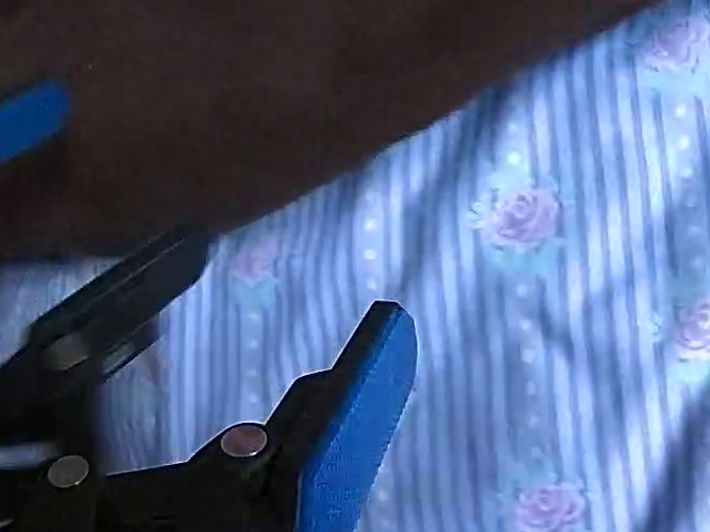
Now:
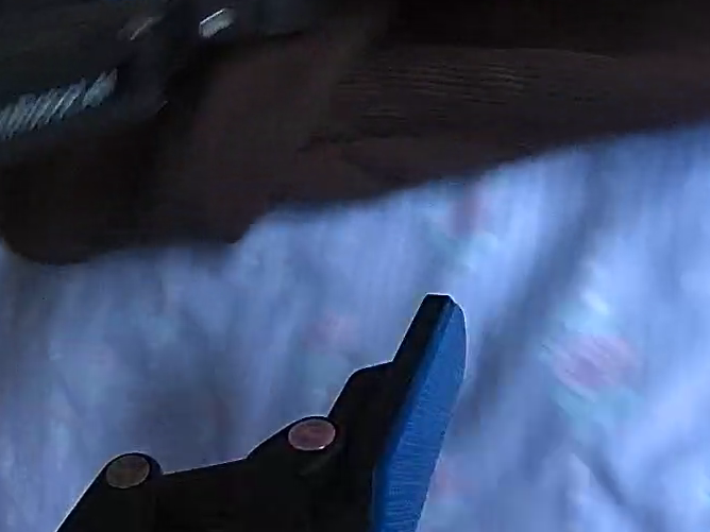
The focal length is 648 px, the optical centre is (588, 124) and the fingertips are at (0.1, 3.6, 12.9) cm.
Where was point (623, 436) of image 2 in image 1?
[561, 282]
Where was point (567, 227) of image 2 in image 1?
[479, 100]
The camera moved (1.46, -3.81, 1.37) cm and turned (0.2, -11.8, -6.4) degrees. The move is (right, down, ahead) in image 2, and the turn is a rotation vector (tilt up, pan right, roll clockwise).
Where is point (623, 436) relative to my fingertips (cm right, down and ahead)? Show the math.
In image 1: (561, 282)
Lens distortion: too large to triangulate
Estimated depth ≈ 15.9 cm
Right of the camera ≈ 0.9 cm
Down from the camera ≈ 8.4 cm
From the fingertips = (right, down, depth) - fingertips = (0.9, 8.4, 15.9) - (0.1, 3.6, 12.9) = (0.8, 4.8, 3.0) cm
Is that point where the fingertips would close? no
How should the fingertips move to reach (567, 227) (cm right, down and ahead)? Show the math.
In image 1: (479, 100)
Lens distortion: small
Without the rotation = (479, 100) rotated by (-0.2, 11.8, 6.4) degrees = (616, 98)
Parallax in y = 98 - 227 = -129 px
Pixels from centre = 98 - 124 = -26 px
Depth = (focal length × move down - pixels from centre × move ahead) / parallax = (648 × (-3.81) - (-26) × 1.37) / (-129) = (-2468.88 - (-35.62)) / (-129) = -2433.26 / (-129) = 18.9 cm
Right of the camera = (x - centre x) × depth / focal length = (567 - 588) × 18.9 / 648 = -0.6 cm
Down from the camera = (y - centre y) × depth / focal length = (227 - 124) × 18.9 / 648 = 3.0 cm
From the fingertips = (right, down, depth) - fingertips = (-0.6, 3.0, 18.9) - (0.1, 3.6, 12.9) = (-0.7, -0.6, 6.0) cm
Is that point where the fingertips would close? no
